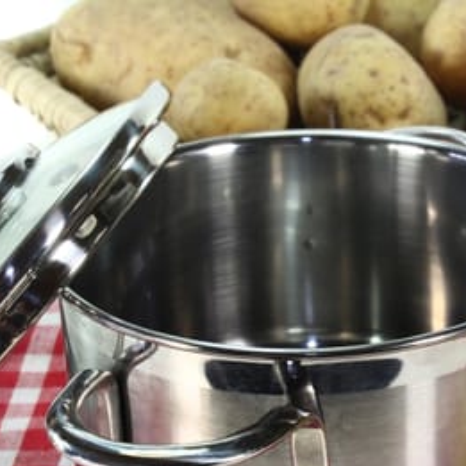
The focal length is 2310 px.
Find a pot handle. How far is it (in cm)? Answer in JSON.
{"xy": [190, 452], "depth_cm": 68.3}
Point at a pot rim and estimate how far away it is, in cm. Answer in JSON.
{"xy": [382, 343], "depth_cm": 70.0}
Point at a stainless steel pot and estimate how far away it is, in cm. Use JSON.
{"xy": [316, 359], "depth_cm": 69.6}
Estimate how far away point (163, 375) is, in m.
0.717
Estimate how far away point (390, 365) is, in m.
0.705
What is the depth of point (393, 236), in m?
0.884
